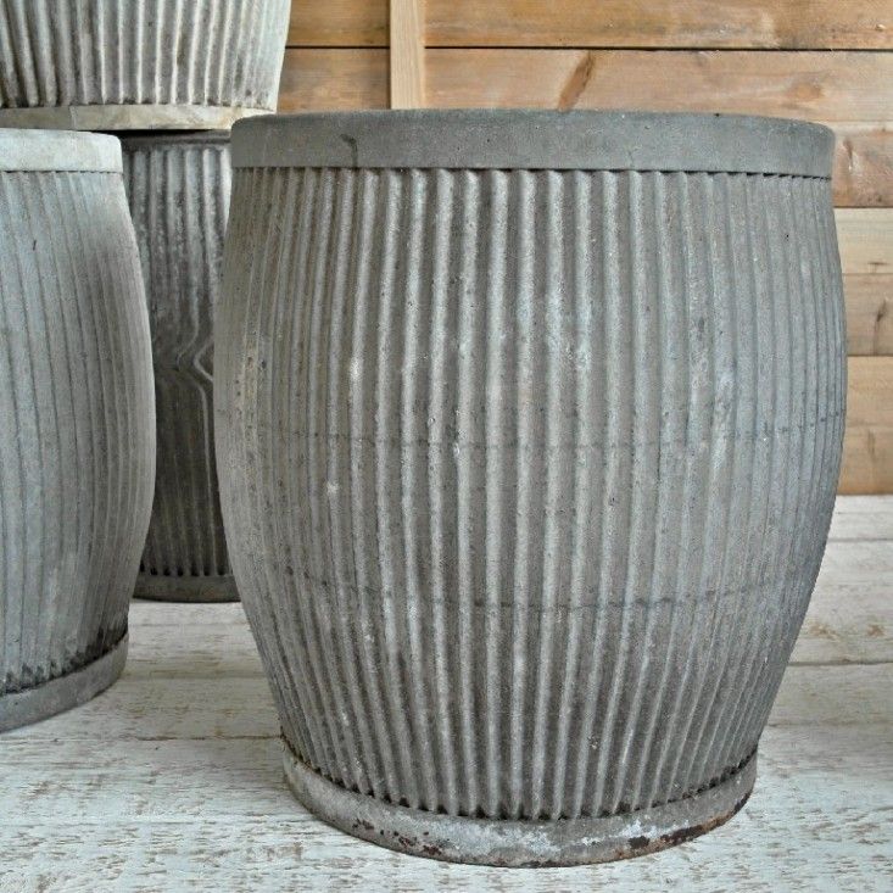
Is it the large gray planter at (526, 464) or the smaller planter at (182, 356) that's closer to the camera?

the large gray planter

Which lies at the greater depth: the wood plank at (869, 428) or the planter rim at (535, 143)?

the wood plank

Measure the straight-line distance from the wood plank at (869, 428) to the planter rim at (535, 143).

about 1405 mm

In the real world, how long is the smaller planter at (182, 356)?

about 450 mm

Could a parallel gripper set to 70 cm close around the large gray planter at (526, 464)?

yes

